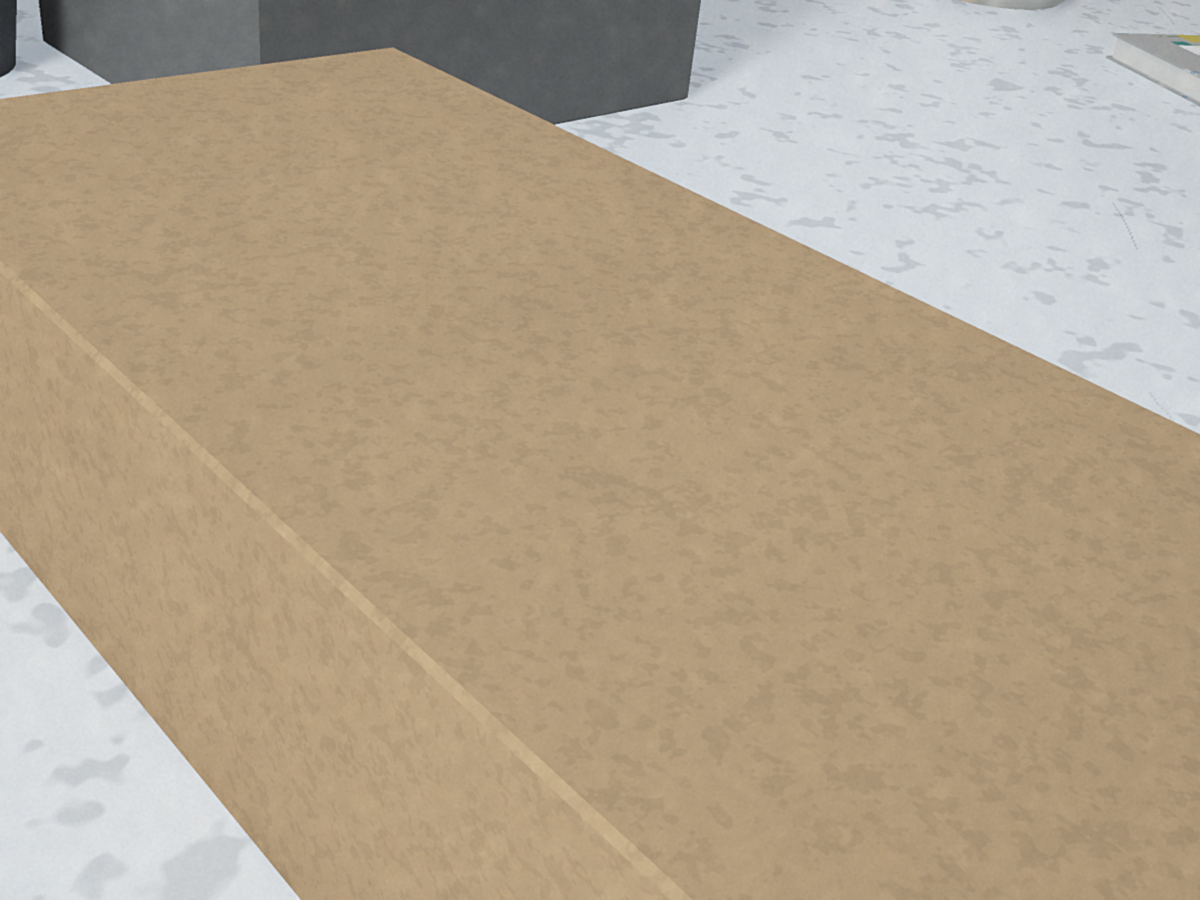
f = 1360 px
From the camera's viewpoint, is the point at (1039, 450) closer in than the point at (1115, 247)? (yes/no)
yes
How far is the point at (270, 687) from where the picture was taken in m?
0.148
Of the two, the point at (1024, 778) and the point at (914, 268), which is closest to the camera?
point at (1024, 778)
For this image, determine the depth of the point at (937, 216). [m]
0.376
